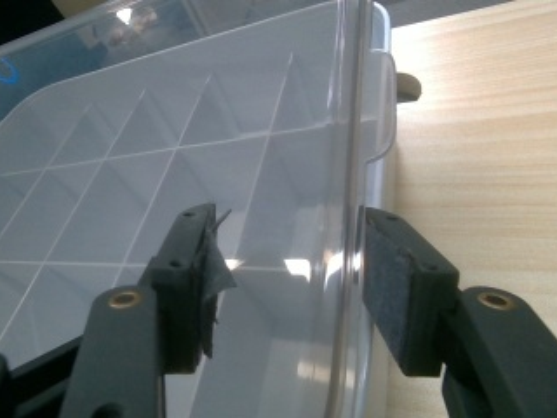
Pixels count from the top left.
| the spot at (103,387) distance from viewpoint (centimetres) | 4.9 |
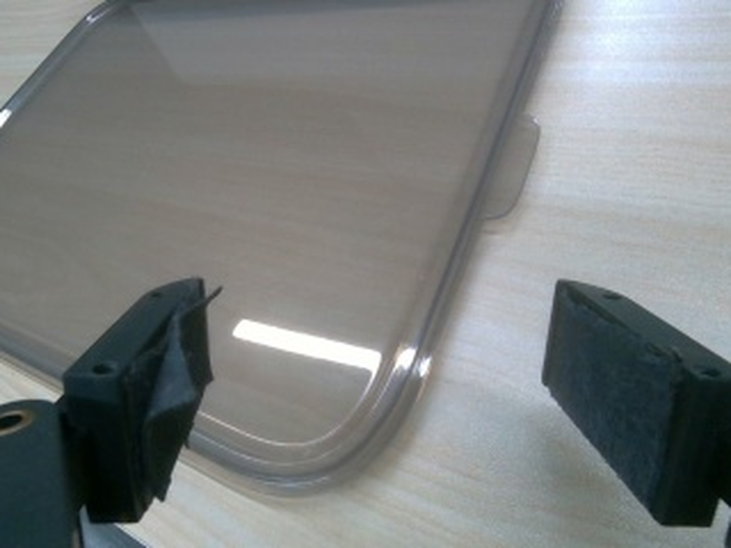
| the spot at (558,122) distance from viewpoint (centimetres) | 17.3 |
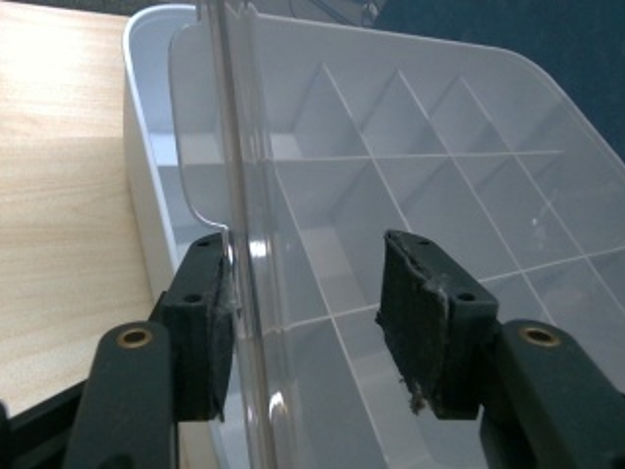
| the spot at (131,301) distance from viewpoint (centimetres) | 19.8 |
